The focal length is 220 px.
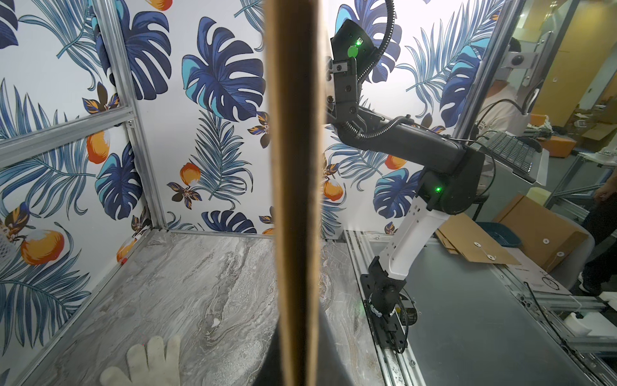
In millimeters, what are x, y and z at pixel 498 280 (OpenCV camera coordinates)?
(686, 322, 761)

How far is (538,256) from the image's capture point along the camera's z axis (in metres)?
1.076

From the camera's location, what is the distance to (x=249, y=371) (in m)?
0.467

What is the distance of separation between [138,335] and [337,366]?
0.655m

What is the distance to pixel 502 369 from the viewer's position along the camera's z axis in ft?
1.712

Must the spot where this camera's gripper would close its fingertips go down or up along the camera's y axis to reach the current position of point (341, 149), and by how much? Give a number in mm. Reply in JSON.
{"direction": "up", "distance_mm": 156}

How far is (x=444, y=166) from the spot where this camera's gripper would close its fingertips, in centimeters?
39.7

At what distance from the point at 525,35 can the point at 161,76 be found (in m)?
1.014

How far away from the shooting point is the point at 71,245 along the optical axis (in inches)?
20.36

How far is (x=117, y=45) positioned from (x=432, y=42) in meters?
0.864

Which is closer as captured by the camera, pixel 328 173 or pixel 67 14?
pixel 67 14

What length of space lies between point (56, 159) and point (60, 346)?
1.246 feet

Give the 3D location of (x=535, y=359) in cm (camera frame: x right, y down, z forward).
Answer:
(58.8, 42.1, 54.9)

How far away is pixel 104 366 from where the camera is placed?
0.446 m

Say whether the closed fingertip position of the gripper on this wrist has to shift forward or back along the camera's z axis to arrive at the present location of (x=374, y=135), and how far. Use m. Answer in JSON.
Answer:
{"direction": "forward", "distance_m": 0.242}

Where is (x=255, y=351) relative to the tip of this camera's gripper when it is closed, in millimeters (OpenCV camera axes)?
(-111, 315, 404)

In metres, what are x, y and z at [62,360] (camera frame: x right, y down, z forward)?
(-0.500, 0.346, 0.448)

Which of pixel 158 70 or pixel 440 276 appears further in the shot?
pixel 440 276

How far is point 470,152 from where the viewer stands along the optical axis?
0.380 m

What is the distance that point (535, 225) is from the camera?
1.150 metres

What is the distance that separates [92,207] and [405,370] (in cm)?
86.5

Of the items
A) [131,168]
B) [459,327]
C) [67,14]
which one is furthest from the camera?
[131,168]

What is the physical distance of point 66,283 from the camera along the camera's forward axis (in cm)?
51.1

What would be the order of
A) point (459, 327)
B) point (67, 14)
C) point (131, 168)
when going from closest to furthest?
point (67, 14) → point (459, 327) → point (131, 168)

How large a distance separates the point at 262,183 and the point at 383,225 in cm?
51.4

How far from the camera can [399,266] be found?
1.716 feet

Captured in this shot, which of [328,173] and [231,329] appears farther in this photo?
[328,173]
